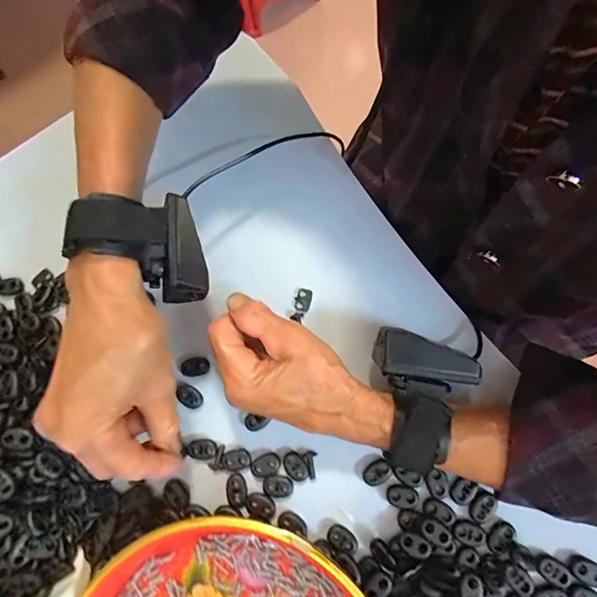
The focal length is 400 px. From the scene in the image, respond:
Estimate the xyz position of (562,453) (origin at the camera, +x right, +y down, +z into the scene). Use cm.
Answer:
(15.2, 8.9, 22.8)

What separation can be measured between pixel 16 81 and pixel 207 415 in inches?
71.43

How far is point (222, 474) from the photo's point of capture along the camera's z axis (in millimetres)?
294

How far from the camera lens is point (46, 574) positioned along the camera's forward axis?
26.9cm

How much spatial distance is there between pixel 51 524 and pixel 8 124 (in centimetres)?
174.1

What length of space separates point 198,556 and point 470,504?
7.39 inches

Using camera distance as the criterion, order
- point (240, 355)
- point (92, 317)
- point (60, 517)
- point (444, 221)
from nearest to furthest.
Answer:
point (92, 317) → point (240, 355) → point (60, 517) → point (444, 221)

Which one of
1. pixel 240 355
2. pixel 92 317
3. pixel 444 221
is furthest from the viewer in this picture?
pixel 444 221

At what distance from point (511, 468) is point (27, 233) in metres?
0.447

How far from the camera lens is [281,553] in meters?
0.261

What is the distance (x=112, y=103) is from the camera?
232 millimetres

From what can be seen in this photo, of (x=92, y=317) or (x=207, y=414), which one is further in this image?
(x=207, y=414)

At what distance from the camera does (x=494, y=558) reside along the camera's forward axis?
0.861 ft

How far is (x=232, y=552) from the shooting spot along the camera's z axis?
0.265m

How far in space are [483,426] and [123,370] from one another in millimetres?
215

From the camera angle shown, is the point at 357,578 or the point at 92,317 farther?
the point at 357,578

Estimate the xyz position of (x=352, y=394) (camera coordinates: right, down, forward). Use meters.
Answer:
(0.033, 0.059, 0.247)

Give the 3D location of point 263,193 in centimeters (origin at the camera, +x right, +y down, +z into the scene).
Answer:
(-2.9, -9.0, 34.3)

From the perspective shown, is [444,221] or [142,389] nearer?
[142,389]

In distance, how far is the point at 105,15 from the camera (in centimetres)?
22.9

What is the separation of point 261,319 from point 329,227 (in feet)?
0.482

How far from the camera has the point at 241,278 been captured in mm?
359

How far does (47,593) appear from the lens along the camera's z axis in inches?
10.44
